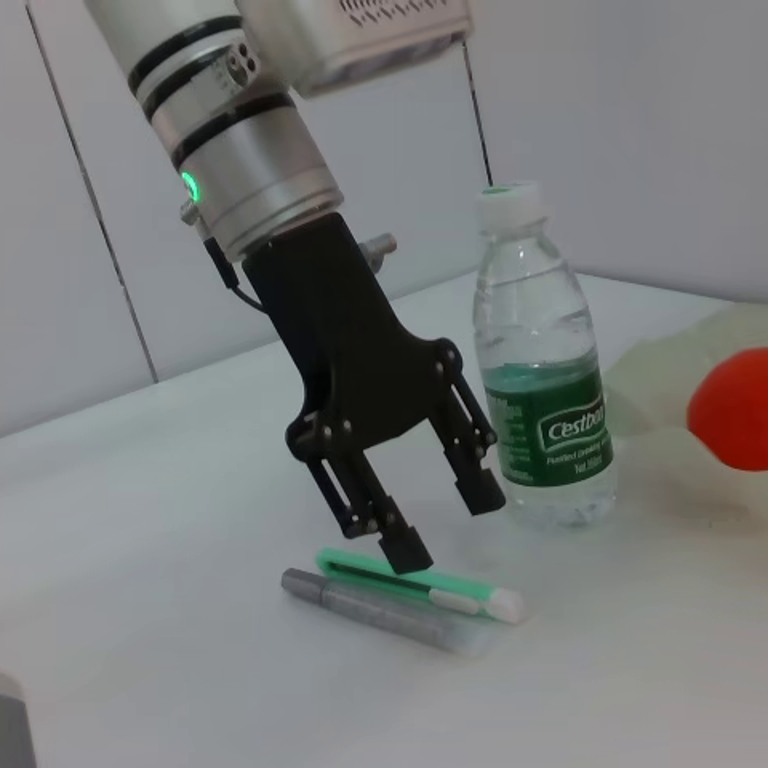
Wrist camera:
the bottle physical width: 6 cm
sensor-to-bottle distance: 47 cm
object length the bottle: 18 cm
